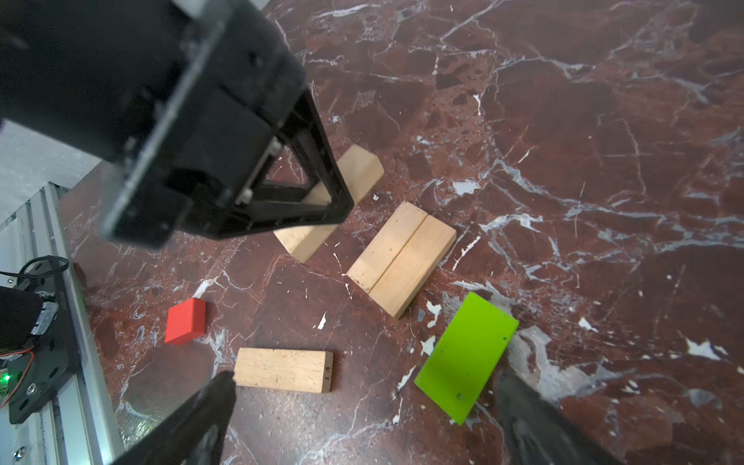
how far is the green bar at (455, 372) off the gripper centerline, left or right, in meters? About 0.053 meters to the right, I think.
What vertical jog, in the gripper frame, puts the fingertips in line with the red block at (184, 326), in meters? Move the gripper 0.085 meters down.
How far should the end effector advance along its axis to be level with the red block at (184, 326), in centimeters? Estimated 11.3 centimeters.
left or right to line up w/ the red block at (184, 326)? Left, no doubt.
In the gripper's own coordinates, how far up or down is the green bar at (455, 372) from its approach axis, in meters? Go 0.041 meters down.
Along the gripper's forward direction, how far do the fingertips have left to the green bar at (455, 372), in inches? Close to 1.4 inches.
